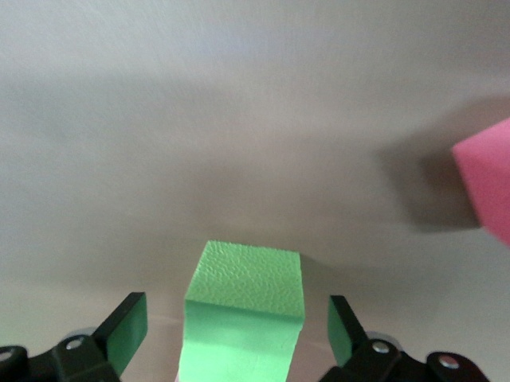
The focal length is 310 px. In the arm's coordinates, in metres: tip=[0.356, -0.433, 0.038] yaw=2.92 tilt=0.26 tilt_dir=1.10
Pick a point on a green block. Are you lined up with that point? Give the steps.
Green block: at (243, 318)
Going straight down, the gripper lands at: (238, 311)
Gap right in the picture ~ 0.004 m
Gap up in the picture ~ 0.005 m, after correcting for the viewing angle (in raw pixels, the point is below the landing spot)
Picture right, in the arm's axes = (cos(yaw), sin(yaw)) = (cos(2.92), sin(2.92)) = (-0.976, 0.220)
Picture up, in the arm's axes = (-sin(yaw), cos(yaw)) = (-0.220, -0.976)
Move = gap right * picture right + gap up * picture up = 0.004 * (-0.976, 0.220) + 0.005 * (-0.220, -0.976) = (-0.005, -0.004) m
Target = tip + move = (0.356, -0.433) + (-0.005, -0.004) = (0.351, -0.437) m
Distance to move = sqrt((-0.005)**2 + (-0.004)**2) = 0.006 m
Lined up (within 0.02 m)? 0.006 < 0.02, so yes
